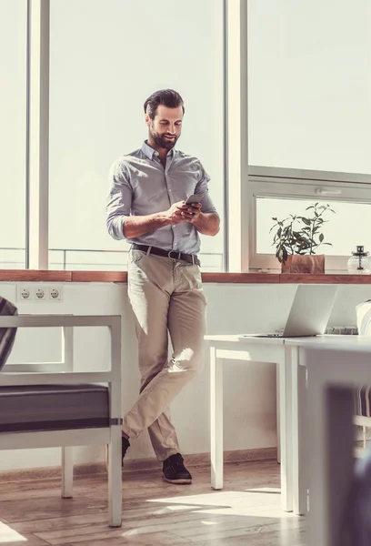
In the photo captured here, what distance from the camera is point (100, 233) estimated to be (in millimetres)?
3795

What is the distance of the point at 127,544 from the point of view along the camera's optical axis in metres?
2.42

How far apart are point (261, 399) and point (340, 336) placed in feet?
3.66

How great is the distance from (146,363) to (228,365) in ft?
1.99

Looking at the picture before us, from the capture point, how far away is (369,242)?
14.7 ft

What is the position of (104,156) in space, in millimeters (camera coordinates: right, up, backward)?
(-396, 564, -3822)

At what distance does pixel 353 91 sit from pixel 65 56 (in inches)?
66.0

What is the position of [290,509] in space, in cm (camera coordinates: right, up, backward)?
(38, -86, -287)

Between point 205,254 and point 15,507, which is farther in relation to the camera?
point 205,254

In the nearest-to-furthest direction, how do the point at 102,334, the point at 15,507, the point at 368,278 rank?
the point at 15,507, the point at 102,334, the point at 368,278

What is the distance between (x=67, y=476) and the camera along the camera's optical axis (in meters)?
3.08

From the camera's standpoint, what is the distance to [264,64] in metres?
4.26

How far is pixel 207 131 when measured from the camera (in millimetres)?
4137

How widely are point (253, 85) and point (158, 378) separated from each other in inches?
69.0

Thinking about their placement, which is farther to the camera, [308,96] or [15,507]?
[308,96]

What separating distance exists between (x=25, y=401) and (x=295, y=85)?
103 inches

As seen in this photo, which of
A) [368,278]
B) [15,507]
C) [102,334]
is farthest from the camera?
[368,278]

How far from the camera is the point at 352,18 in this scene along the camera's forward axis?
4.46 m

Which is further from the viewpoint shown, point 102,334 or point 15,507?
point 102,334

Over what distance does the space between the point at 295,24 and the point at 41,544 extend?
10.2 ft

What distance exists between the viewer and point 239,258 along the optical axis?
410 cm

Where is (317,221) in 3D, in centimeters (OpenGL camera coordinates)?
(72, 28, -425)

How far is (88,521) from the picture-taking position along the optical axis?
2.71 metres
